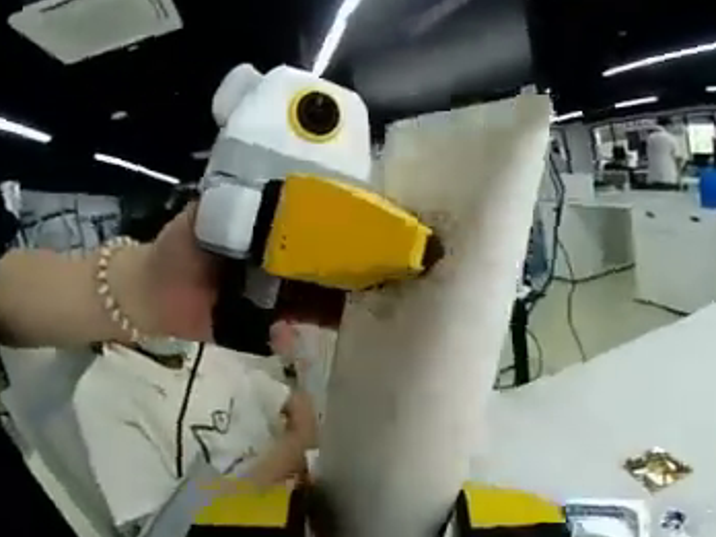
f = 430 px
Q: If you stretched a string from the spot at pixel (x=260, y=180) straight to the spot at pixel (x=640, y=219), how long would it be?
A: 3.08 meters
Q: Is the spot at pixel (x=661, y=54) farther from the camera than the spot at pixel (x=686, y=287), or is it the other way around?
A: The spot at pixel (x=661, y=54)
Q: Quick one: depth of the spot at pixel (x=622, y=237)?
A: 3.47 meters
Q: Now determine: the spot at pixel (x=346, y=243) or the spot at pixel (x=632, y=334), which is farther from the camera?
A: The spot at pixel (x=632, y=334)
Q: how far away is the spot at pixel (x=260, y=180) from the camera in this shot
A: 0.19 meters
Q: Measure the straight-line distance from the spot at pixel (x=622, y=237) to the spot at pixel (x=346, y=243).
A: 4.17 meters
